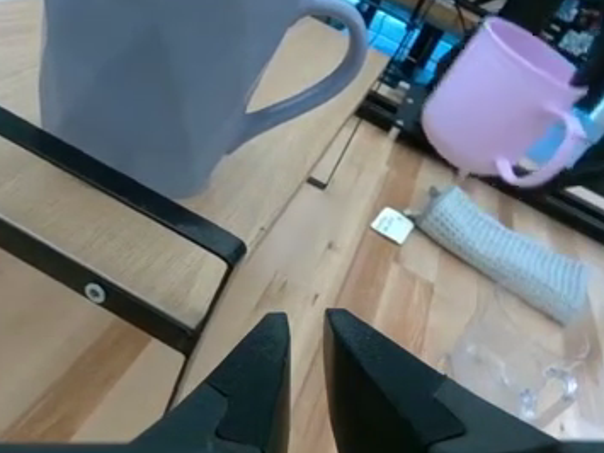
Input: Find the difference in distance from the camera, the surface at column 67, row 50 versus the surface at column 385, row 382.
A) 48 mm B) 219 mm C) 103 mm
Output: C
Input: The surface at column 96, row 440 vs the surface at column 266, row 121: is the first one farther from the camera?
A) No B) Yes
Output: B
Input: How far into the scene is the surface at column 70, row 397, counting from the camera?
A) 459 mm B) 193 mm C) 709 mm D) 298 mm
Output: D
Input: what is distance of the surface at column 12, row 41 to the camera
A) 823 mm B) 264 mm C) 149 mm D) 466 mm
Output: B
Input: What's the straight distance from the surface at column 385, row 382 over to the surface at column 70, row 397?
A) 275 mm B) 179 mm
Output: A
Input: Distance of the surface at column 67, row 50 relative to the surface at column 12, row 41?
A) 161 mm B) 114 mm C) 228 mm D) 81 mm
Output: B
